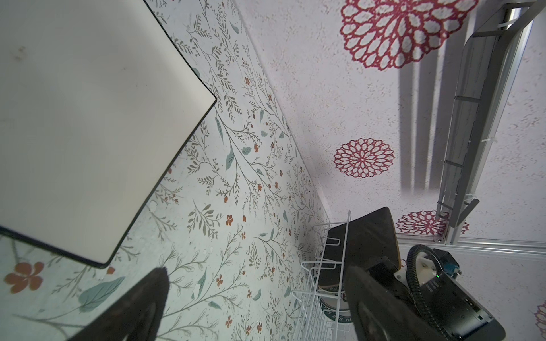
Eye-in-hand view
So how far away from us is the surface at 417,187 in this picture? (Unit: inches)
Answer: 25 inches
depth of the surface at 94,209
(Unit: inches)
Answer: 7 inches
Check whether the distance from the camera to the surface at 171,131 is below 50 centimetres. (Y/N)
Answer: Y
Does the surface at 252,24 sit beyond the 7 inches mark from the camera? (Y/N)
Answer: Y
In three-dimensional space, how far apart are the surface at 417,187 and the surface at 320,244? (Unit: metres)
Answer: 0.36 metres
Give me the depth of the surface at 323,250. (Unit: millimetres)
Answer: 508 millimetres
